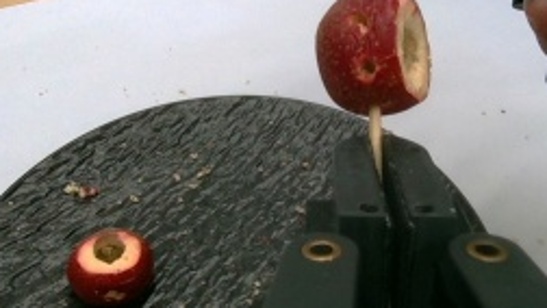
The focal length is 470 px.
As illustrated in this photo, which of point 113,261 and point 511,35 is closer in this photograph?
point 113,261

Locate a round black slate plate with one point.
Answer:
[20, 215]

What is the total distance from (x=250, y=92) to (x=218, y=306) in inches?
6.08

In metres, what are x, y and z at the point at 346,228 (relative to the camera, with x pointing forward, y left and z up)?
(0.077, -0.012, -0.012)

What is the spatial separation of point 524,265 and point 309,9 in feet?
1.169

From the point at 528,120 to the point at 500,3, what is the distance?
18.5 centimetres

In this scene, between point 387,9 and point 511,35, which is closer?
point 387,9

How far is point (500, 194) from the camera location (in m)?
0.244

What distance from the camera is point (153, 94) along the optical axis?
0.973 ft

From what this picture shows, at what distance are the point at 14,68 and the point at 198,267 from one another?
0.199m

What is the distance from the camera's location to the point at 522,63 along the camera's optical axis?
1.128 ft

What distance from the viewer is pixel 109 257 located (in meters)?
0.179

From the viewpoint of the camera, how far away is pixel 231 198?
0.224 metres

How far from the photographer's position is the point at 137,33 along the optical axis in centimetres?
34.8

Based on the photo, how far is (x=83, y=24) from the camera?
354 millimetres

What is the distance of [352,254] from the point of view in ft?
0.230

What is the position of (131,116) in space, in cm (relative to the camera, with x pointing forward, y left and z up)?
(24.7, 7.1, 1.9)

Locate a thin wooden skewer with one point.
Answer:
[374, 133]

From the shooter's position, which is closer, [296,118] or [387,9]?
[387,9]
